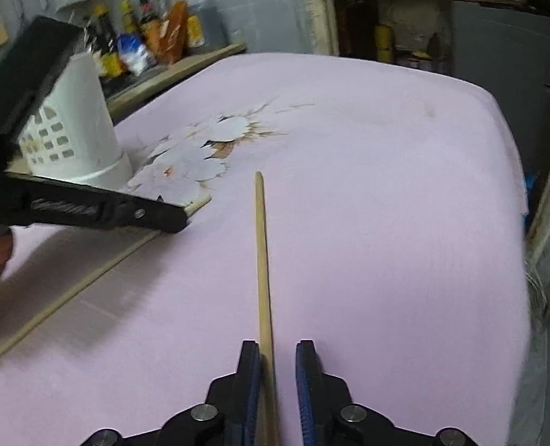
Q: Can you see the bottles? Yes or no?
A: yes
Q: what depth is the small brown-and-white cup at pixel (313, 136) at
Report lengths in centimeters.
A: not in frame
